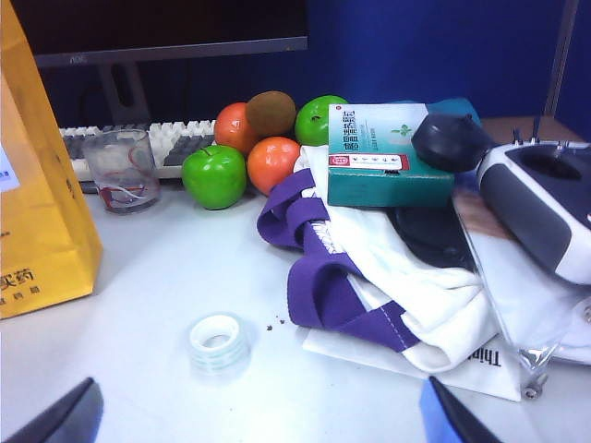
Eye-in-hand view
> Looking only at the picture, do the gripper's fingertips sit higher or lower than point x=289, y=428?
The gripper's fingertips are higher in the picture.
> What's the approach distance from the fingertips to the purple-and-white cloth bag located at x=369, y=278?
Along the gripper's pointing direction, the purple-and-white cloth bag located at x=369, y=278 lies ahead of the fingertips by 17.9 centimeters.
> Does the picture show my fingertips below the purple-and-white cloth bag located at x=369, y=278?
Yes.
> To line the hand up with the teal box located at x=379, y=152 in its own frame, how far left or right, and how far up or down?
The alignment correction needed for the teal box located at x=379, y=152 in the tool frame is 7.5 centimeters right and 6.7 centimeters down.
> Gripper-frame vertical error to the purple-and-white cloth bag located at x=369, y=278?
The up/down offset of the purple-and-white cloth bag located at x=369, y=278 from the tool axis, in the gripper frame, is 11.6 centimeters down.
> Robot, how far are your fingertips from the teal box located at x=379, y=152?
The distance from the fingertips to the teal box located at x=379, y=152 is 31.8 centimeters.
